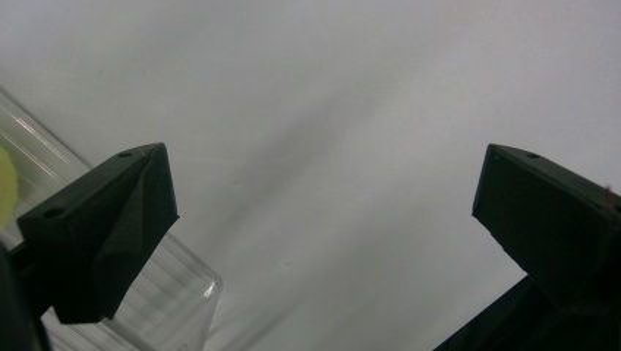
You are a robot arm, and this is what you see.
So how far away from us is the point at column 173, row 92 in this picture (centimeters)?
16.1 cm
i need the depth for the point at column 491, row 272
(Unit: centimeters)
20.0 cm
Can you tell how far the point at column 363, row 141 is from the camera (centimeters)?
17.6 cm
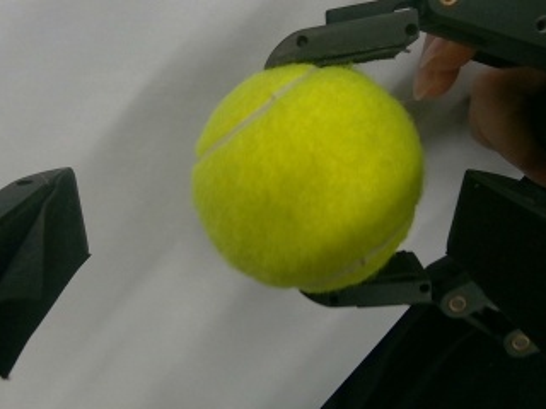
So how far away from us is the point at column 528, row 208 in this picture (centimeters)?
7.4 cm
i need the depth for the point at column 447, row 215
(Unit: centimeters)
21.9 cm
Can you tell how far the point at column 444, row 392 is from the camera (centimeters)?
24.8 cm
